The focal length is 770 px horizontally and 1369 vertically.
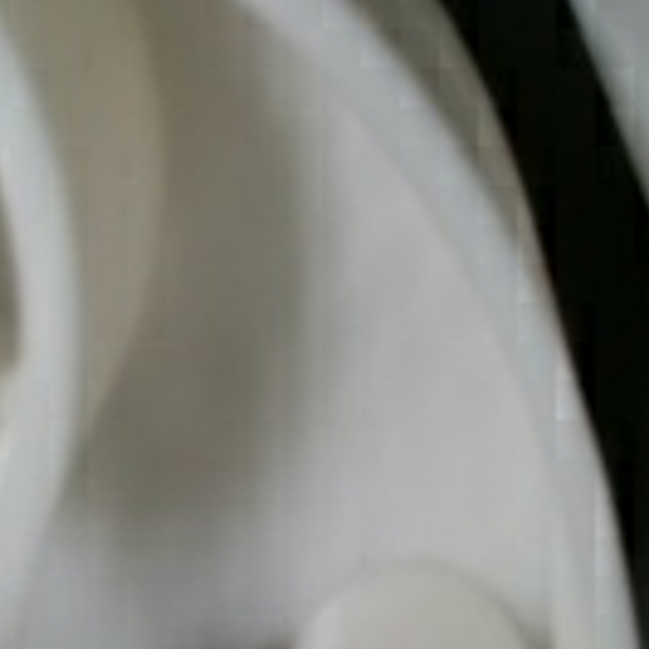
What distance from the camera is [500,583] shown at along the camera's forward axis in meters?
0.074

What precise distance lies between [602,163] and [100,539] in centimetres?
5.6

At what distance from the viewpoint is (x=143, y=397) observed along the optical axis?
7.6cm

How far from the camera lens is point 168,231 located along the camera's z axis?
0.235 ft

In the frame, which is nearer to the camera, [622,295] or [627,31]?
[627,31]

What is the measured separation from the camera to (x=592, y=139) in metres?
0.078

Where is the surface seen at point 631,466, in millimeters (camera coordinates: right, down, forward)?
(35, 9, 86)

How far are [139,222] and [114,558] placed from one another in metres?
0.021

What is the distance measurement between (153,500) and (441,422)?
0.029 m

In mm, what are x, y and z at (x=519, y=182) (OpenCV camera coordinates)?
(20, -8, 79)

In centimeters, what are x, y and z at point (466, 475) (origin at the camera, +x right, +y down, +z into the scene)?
(1.4, 0.8, 7.3)

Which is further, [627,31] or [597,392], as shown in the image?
[597,392]

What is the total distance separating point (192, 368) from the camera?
75 millimetres

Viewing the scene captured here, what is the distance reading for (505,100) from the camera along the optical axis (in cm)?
7.8

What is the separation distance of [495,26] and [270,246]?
26 mm

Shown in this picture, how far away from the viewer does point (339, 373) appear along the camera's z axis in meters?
0.073

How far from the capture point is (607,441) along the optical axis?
0.086 m

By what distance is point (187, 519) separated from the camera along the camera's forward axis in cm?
7.8
